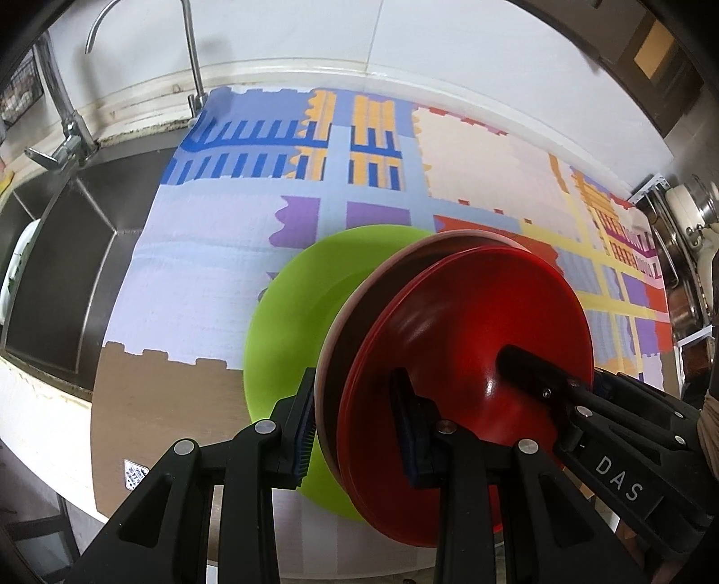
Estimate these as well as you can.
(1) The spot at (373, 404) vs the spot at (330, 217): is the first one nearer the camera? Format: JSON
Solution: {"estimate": true}
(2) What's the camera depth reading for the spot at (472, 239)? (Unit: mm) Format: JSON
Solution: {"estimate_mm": 102}
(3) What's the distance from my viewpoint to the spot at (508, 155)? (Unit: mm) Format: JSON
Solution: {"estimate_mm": 339}
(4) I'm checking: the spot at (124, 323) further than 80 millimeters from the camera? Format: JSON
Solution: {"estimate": true}
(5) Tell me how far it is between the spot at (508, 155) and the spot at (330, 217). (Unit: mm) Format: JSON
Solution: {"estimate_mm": 320}
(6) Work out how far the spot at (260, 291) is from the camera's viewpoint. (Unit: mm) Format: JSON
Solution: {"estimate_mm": 204}
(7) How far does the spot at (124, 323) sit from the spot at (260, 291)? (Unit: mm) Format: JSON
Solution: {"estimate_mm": 133}
